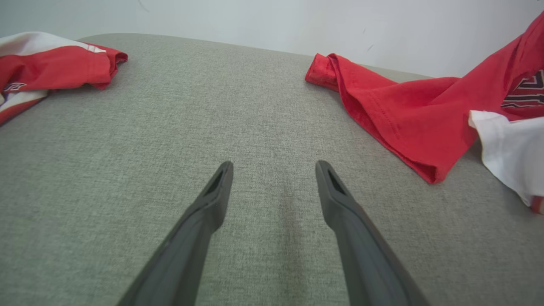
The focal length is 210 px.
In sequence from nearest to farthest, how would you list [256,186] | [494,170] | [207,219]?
[207,219] < [256,186] < [494,170]

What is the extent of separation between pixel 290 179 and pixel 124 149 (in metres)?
0.13

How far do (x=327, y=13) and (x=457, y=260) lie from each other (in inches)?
20.87

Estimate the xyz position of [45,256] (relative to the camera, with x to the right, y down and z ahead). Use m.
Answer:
(-0.125, 0.061, 0.108)

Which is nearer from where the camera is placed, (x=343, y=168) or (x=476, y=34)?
(x=343, y=168)

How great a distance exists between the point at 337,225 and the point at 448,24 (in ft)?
2.26

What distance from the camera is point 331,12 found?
487 millimetres

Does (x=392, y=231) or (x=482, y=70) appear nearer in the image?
(x=392, y=231)

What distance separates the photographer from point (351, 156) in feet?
0.60

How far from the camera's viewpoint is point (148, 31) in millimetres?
505

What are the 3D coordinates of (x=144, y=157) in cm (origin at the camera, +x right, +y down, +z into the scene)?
(-9.3, 0.8, 15.5)

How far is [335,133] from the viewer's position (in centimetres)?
19.9

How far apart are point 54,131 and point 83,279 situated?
0.410 feet

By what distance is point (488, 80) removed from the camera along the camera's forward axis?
201 mm

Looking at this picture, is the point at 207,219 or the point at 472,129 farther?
the point at 472,129

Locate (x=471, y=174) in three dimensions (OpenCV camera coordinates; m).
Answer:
(0.192, 0.026, 0.190)

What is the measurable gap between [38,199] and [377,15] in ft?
2.13

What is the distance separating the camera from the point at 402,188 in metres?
0.17

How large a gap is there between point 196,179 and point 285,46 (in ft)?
1.59

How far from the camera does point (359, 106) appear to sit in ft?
0.69

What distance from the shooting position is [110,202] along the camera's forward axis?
13.1cm

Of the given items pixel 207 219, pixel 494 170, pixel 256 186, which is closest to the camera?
pixel 207 219

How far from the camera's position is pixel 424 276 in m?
0.13
